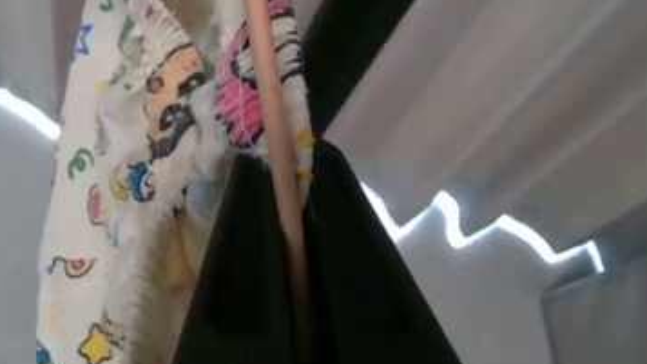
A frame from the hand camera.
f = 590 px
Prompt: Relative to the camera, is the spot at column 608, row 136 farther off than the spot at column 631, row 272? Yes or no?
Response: no

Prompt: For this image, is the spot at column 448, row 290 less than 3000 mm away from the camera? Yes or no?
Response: yes

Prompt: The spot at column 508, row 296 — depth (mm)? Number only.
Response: 1383

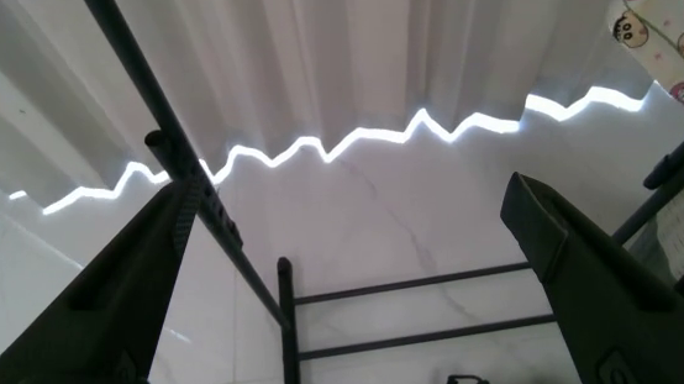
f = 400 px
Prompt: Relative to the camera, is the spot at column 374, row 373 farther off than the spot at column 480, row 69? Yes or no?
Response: no

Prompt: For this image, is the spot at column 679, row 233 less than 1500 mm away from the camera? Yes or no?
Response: yes

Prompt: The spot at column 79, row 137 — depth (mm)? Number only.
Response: 1070

